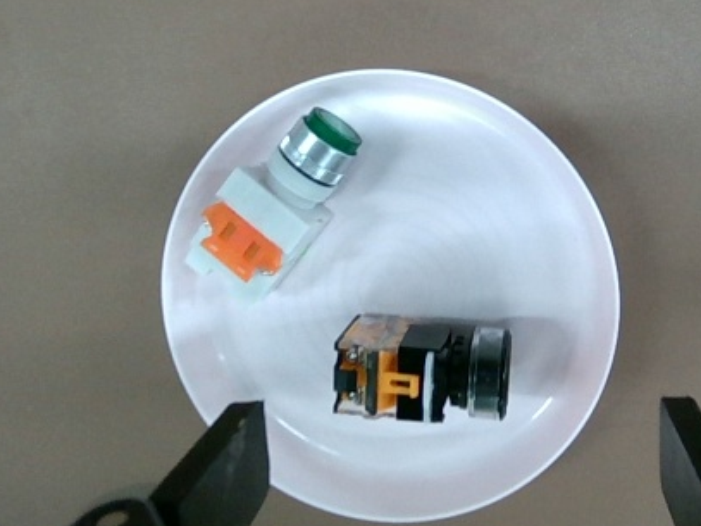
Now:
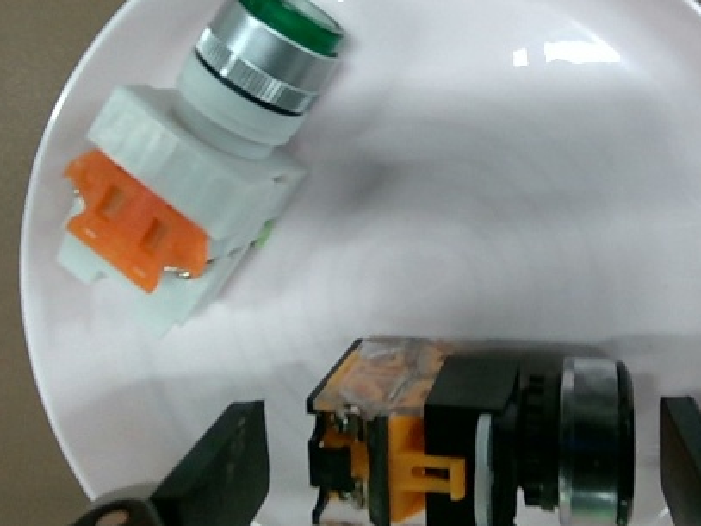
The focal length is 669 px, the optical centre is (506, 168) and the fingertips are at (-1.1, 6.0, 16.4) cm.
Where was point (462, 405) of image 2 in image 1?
[418, 347]
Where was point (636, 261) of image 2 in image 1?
[519, 275]
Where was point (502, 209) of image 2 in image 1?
[445, 242]
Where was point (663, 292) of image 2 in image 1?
[533, 293]
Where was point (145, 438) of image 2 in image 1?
[227, 375]
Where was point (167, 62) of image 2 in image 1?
[256, 150]
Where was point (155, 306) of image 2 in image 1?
[246, 290]
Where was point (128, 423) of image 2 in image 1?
[216, 362]
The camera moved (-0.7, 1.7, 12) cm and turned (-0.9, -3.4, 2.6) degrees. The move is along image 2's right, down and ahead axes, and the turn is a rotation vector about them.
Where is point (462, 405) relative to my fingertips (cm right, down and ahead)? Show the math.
Match in image 1: (418, 347)
Lens distortion: small
Corrected for the turn = (418, 347) rotated by (0.9, 3.4, -2.6) degrees = (466, 338)
Disparity in y = 338 − 405 = -67 px
Pixels from centre = 338 − 168 = 170 px
Depth = (focal length × move down − pixels from centre × move ahead) / disparity = (669 × 1.7 − 170 × 12) / (-67) = (1137.3 − 2040) / (-67) = -902.7 / (-67) = 13.5 cm
Right of the camera = (x − centre x) × depth / focal length = (462 − 506) × 13.5 / 669 = -0.9 cm
Down from the camera = (y − centre y) × depth / focal length = (405 − 168) × 13.5 / 669 = 4.8 cm
From the fingertips = (right, down, depth) − fingertips = (-0.9, 4.8, 13.5) − (-1.1, 6.0, 16.4) = (0.2, -1.2, -2.9) cm
Between the fingers? maybe
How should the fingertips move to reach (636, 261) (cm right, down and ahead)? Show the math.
Match in image 1: (519, 275)
Lens distortion: small
Corrected for the turn = (519, 275) rotated by (0.9, 3.4, -2.6) degrees = (563, 263)
Disparity in x = 563 − 636 = -73 px
Pixels from centre = 563 − 506 = 57 px
Depth = (focal length × move right − pixels from centre × move ahead) / disparity = (669 × (-0.7) − 57 × 12) / (-73) = (-468.3 − 684) / (-73) = -1152.3 / (-73) = 15.8 cm
Right of the camera = (x − centre x) × depth / focal length = (636 − 506) × 15.8 / 669 = 3.1 cm
Down from the camera = (y − centre y) × depth / focal length = (261 − 168) × 15.8 / 669 = 2.2 cm
From the fingertips = (right, down, depth) − fingertips = (3.1, 2.2, 15.8) − (-1.1, 6.0, 16.4) = (4.2, -3.8, -0.6) cm
Between the fingers? no
